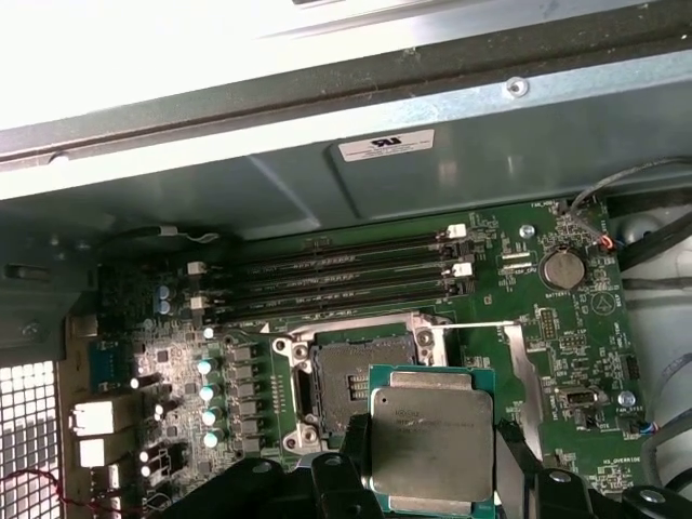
Q: Which of the two, the point at (200,210) or the point at (363,148), is further from the camera?
A: I'd go with the point at (200,210).
Q: Depth estimate for the cpu located at (433,438), please.
A: Approximately 14.9 centimetres.
Q: Estimate the distance from the camera to the point at (281,324).
A: Maybe 25.0 centimetres.
Q: Can you tell how far the point at (481,502) is from the camera?
A: That's 14.6 centimetres.
Q: How far away from the viewer does the point at (279,211) sit?
A: Somewhere near 20.4 centimetres.
